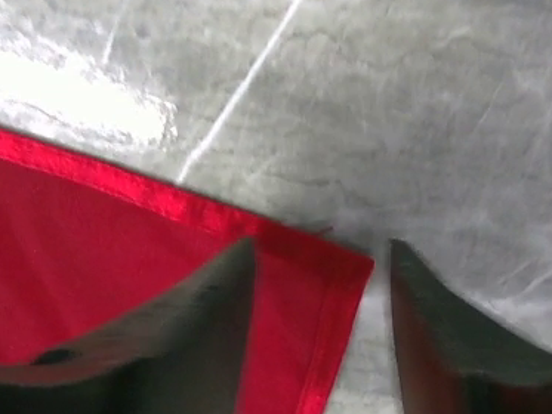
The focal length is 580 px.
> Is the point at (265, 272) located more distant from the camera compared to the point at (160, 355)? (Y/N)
Y
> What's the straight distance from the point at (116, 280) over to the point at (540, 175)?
about 12.0 cm
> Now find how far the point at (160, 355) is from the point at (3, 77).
about 10.1 cm
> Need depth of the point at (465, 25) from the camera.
about 12.8 cm
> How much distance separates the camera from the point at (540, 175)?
about 14.2 cm
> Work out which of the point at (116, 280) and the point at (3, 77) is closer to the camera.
the point at (3, 77)
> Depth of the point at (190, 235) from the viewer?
about 16.3 cm
